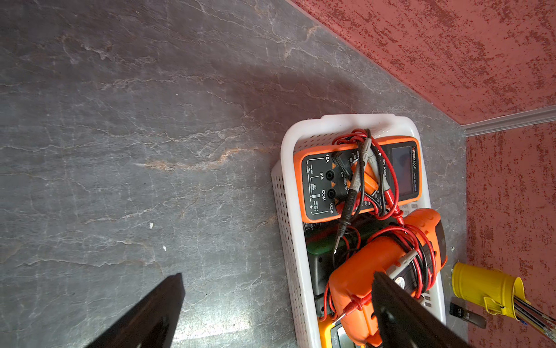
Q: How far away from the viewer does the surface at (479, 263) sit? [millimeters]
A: About 640 mm
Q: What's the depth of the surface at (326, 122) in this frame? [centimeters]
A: About 21.9 cm
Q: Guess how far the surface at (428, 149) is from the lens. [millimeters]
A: About 545 mm
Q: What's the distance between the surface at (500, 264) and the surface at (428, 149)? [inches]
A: About 16.6 in
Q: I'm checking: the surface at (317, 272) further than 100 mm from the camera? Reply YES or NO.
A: YES
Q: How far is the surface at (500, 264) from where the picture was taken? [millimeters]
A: About 601 mm
